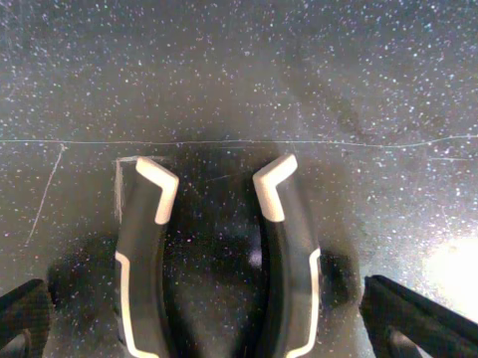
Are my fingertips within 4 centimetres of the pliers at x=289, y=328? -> yes
